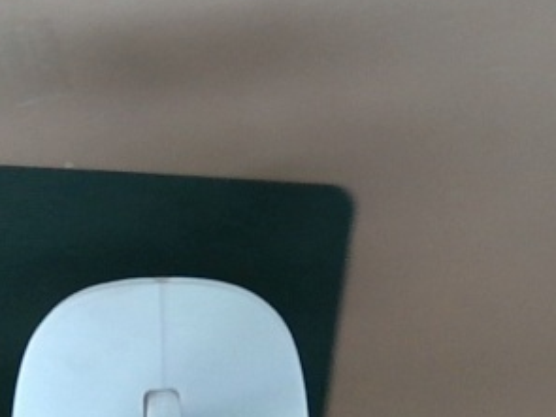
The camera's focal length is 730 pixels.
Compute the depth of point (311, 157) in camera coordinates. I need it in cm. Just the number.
31.2
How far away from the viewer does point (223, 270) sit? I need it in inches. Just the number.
12.8
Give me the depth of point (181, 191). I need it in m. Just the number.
0.310
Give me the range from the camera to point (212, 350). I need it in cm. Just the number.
14.5
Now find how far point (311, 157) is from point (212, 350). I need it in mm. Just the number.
176
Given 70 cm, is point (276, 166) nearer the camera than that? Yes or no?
Yes
